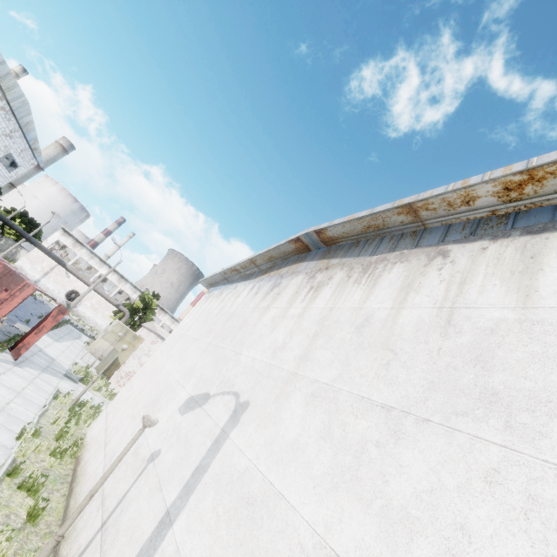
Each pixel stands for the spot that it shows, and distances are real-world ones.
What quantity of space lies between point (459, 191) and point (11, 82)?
89.6 ft

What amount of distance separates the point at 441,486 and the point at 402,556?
0.59 meters

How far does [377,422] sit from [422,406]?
1.66 feet

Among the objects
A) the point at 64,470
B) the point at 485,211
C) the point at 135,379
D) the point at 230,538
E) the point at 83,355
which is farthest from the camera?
the point at 83,355

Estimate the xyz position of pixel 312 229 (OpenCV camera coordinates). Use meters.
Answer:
(0.91, -1.30, 7.35)

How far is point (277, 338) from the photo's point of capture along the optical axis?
229 inches

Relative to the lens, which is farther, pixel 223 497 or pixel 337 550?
pixel 223 497

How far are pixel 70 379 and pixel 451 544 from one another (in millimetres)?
20299

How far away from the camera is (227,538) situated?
3256 millimetres

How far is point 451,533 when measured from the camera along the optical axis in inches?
79.3

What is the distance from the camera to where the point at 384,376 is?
3346 millimetres

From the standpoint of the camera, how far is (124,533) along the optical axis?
4.70 metres

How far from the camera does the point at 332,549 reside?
2.45m

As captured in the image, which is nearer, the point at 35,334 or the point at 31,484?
the point at 31,484

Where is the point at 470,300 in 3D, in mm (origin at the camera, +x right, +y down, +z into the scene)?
(2250, 260, 3266)

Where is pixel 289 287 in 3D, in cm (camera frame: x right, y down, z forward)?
(28, 24, 727)

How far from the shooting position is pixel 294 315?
5992 millimetres

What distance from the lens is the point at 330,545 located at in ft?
8.15

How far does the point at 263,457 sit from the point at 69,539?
561 cm

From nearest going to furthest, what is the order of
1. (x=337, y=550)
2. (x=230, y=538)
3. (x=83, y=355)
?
(x=337, y=550), (x=230, y=538), (x=83, y=355)

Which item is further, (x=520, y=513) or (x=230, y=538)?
(x=230, y=538)

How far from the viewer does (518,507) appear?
1.88m

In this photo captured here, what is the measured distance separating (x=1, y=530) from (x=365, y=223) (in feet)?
30.3
